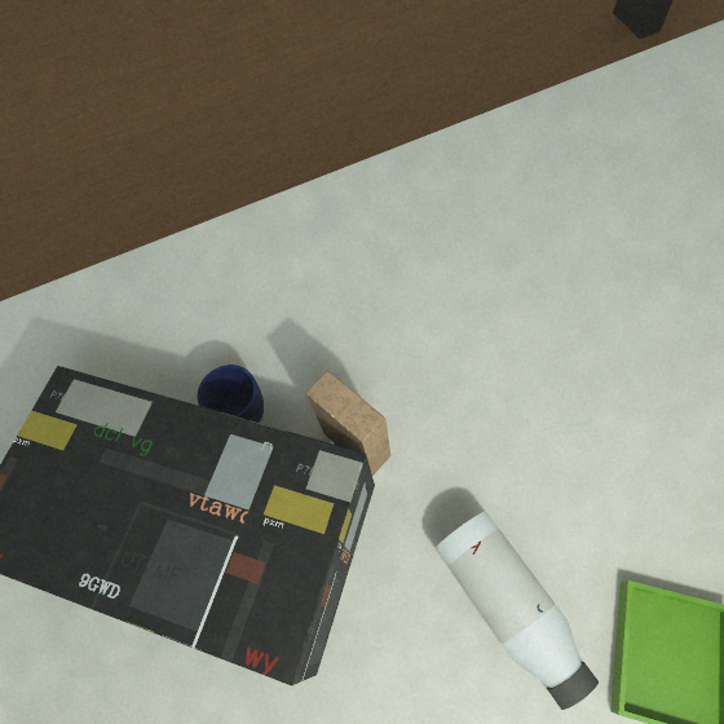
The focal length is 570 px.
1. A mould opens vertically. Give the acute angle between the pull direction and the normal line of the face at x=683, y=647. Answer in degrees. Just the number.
0
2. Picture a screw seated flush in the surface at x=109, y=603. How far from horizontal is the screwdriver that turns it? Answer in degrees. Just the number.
90
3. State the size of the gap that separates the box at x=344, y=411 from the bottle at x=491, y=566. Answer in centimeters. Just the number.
7.5
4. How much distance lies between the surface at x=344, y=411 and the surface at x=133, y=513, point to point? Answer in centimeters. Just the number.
15.1
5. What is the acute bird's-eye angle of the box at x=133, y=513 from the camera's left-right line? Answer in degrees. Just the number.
18
